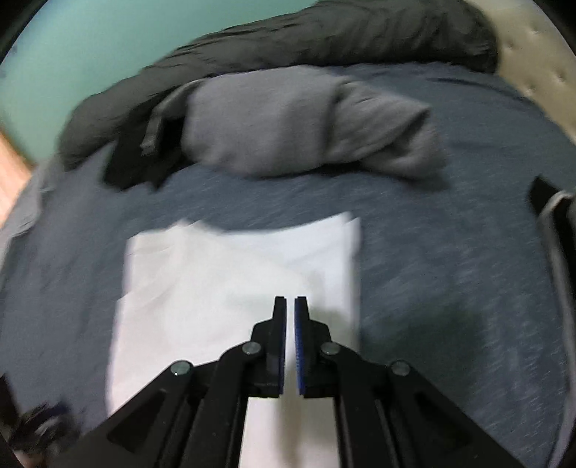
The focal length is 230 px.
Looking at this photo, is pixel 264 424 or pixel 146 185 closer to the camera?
pixel 264 424

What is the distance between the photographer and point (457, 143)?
0.779ft

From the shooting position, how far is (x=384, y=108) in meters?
0.18

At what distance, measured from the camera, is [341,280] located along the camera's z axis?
170 millimetres

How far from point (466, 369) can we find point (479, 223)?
14.5 cm

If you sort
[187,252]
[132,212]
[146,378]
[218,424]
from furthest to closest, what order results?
[132,212] → [187,252] → [146,378] → [218,424]

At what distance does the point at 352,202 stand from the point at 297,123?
0.10 metres

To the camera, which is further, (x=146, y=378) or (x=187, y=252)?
(x=187, y=252)

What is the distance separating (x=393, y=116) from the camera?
0.18 meters

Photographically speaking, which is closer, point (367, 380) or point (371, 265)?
point (367, 380)

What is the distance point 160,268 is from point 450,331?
0.922 feet

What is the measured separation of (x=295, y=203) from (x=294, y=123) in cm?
8.9

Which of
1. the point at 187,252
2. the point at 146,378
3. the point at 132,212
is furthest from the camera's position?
the point at 132,212

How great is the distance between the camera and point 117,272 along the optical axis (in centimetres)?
24.8

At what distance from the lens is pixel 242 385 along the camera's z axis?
2.51 inches

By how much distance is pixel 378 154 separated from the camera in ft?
0.66

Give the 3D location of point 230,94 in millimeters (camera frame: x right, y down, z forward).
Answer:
(-75, -184, 250)

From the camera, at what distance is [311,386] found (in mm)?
67

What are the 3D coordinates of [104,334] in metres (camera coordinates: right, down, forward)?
(-0.235, 0.123, 0.197)

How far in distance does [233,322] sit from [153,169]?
0.33 m

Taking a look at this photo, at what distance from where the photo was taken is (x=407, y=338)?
5.51 inches

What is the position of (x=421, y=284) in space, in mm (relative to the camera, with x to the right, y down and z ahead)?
(110, 40, 162)

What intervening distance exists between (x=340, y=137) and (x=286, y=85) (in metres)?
0.09
